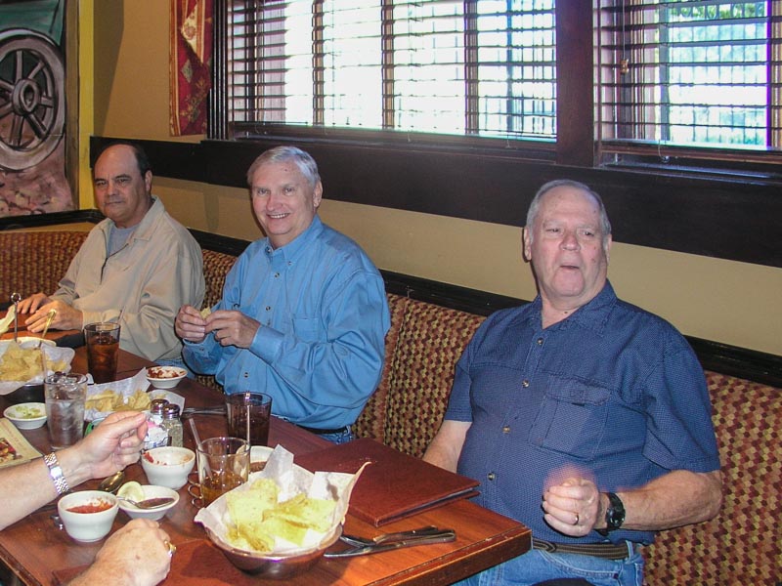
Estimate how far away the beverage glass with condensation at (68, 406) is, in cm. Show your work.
Edge pixels: (65, 373), (65, 448)
Physical size ≈ 16.9 cm
Size in the image = 448 - 373 = 75 px
Focal length ≈ 890 px
Depth = focal length · physical size / size in the image = 890 · 16.9 / 75 = 200.5 cm
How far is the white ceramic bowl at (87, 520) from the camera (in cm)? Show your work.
Edge pixels: (57, 511), (118, 511)
Physical size ≈ 10.9 cm
Size in the image = 118 - 57 = 61 px
Depth = focal length · physical size / size in the image = 890 · 10.9 / 61 = 159.0 cm
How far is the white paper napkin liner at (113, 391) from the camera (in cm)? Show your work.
Edge pixels: (85, 406), (149, 387)
Physical size ≈ 17.9 cm
Size in the image = √((149 - 85)² + (406 - 387)²) = 67 px
Depth = focal length · physical size / size in the image = 890 · 17.9 / 67 = 237.8 cm
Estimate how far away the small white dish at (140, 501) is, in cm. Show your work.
Edge pixels: (116, 495), (175, 506)
Physical size ≈ 11.2 cm
Size in the image = √((175 - 116)² + (506 - 495)²) = 60 px
Depth = focal length · physical size / size in the image = 890 · 11.2 / 60 = 166.1 cm
